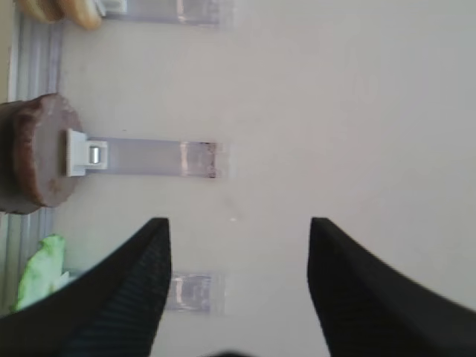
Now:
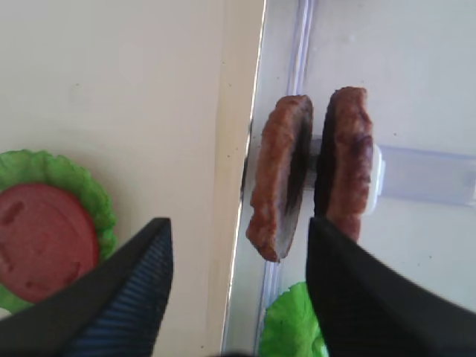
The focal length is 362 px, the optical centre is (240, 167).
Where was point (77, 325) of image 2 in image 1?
on the gripper
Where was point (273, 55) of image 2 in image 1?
[33, 80]
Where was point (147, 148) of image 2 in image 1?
out of view
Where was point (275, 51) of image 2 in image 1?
[34, 77]
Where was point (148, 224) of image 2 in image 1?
on the gripper
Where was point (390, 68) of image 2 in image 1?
[116, 85]
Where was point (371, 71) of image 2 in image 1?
[103, 88]
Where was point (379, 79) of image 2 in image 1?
[109, 93]
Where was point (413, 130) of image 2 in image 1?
[136, 127]
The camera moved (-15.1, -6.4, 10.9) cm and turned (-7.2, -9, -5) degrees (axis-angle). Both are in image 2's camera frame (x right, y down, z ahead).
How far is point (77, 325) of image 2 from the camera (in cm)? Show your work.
Same point in image 1: it moves with the camera, so can't triangulate
Estimated depth ≈ 6.1 cm
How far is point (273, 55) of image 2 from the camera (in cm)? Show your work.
Same point in image 1: (33, 80)
Lens distortion: small
Without the rotation = (33, 80) rotated by (7.2, 9, 5) degrees = (106, 23)
Disparity in x = 106 - 273 = -167 px
Pixels from centre = 106 - 240 = -134 px
Depth = (focal length * move right - pixels from centre * move ahead) / disparity = (362 * (-15.1) - (-134) * 10.9) / (-167) = (-5466.2 - (-1460.6)) / (-167) = -4005.6 / (-167) = 24.0 cm
